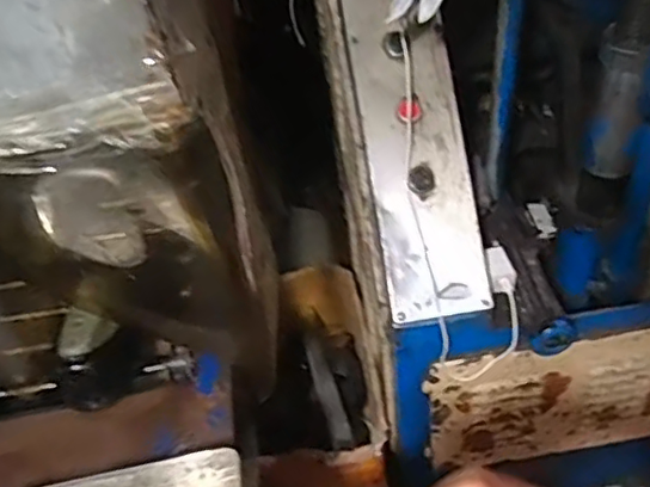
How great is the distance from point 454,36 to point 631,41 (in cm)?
38.2

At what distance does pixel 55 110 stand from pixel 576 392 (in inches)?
32.18

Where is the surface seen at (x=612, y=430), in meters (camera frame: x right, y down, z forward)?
(0.461, 0.300, 1.108)

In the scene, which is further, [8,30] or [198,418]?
[198,418]

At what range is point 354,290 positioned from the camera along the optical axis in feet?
4.135

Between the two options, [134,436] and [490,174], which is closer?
[134,436]

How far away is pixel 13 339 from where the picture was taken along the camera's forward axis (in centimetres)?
77.4

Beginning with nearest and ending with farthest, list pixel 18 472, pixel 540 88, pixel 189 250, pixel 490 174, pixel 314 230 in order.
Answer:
pixel 189 250 < pixel 18 472 < pixel 490 174 < pixel 540 88 < pixel 314 230

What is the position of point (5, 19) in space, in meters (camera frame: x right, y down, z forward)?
(-0.203, -0.143, 0.464)

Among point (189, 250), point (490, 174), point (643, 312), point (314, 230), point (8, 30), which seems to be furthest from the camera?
point (314, 230)

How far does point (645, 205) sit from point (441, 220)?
26.4 cm

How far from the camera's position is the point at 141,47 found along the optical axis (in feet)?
1.613

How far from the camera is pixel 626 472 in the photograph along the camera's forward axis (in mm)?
1282

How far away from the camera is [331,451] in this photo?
3.423ft

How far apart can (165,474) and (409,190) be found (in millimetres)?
448

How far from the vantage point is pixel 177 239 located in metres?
0.630

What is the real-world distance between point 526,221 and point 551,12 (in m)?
0.322

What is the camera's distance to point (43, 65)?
49.3 centimetres

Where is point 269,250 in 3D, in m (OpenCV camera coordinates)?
(-0.064, 0.007, 0.830)

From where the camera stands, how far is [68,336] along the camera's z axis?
0.776m

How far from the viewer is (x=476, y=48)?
1135 mm

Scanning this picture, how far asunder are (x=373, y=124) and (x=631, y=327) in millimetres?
438

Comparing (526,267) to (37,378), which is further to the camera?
(526,267)
